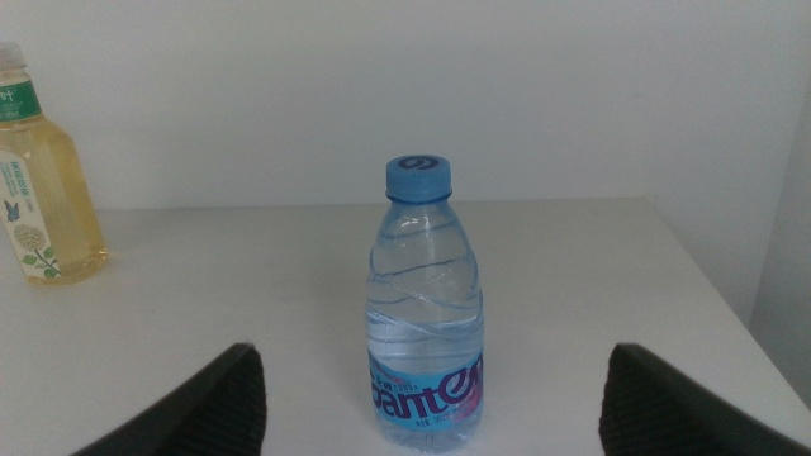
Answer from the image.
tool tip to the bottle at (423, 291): 152 millimetres
